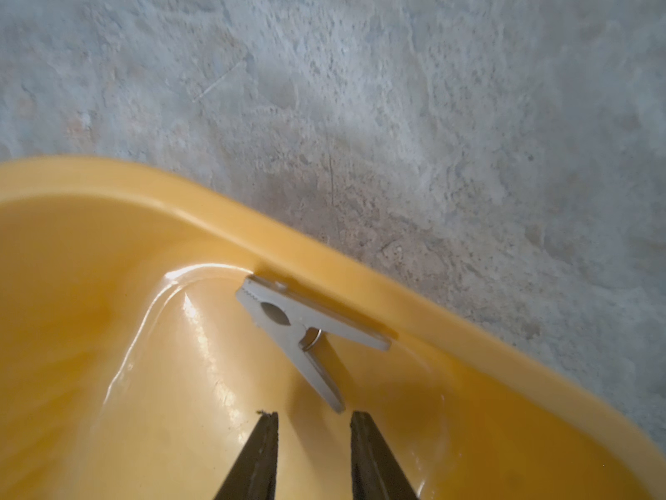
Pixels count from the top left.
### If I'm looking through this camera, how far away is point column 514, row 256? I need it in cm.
11.5

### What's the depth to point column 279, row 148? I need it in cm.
10.8

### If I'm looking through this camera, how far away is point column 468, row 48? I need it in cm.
11.1

